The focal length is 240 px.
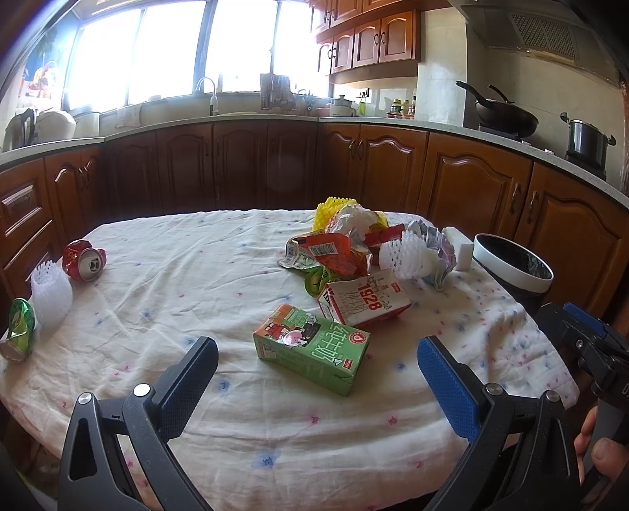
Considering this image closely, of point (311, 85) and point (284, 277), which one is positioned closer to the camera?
point (284, 277)

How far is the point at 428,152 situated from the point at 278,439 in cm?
107.1

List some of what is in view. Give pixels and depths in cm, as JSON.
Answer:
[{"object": "cloth-covered table", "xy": [243, 440], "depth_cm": 14.3}]

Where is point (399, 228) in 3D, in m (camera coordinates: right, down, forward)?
(0.123, -0.055, 0.369)

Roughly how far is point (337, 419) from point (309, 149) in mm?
1706

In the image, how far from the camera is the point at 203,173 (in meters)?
1.326

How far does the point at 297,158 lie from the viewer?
1.588 m

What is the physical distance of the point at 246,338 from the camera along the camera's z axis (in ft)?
0.760

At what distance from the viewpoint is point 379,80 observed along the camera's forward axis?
1.603 metres

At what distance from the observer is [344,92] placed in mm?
1990

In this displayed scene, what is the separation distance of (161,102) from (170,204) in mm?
905

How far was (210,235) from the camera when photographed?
1.416ft

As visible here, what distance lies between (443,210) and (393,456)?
968mm

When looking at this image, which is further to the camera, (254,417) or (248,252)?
(248,252)

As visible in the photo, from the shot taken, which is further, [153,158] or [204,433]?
[153,158]

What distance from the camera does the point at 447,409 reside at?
2.92 inches

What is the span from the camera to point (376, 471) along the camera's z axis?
12.8 cm

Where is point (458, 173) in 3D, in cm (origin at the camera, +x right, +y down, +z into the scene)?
(53.3, -34.8, 80.1)
